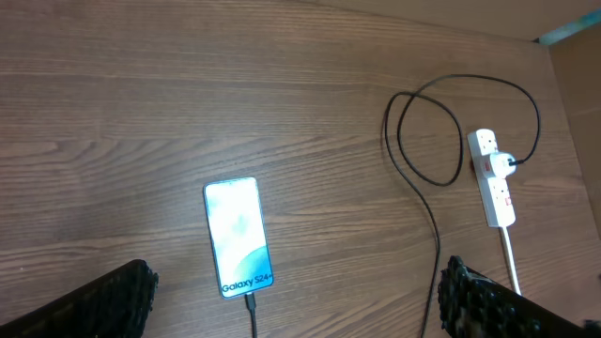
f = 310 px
Question: what is distance of the spot at (392, 126) to the camera
(in millimetres)
Answer: 584

Question: From this vantage point, how far off is the spot at (256, 244)? (in millimetres)
Answer: 435

Question: Which one is deeper in the image, the spot at (386, 176) or the spot at (263, 126)?
Answer: spot at (386, 176)

Question: is the spot at (419, 153) closer than 1000 mm to the camera
Answer: Yep

Question: How far does the spot at (245, 148) lie from the point of view of this shot? (in millimetres)
Answer: 463

Question: Range to the spot at (285, 38)? (in millimetres)
Answer: 528

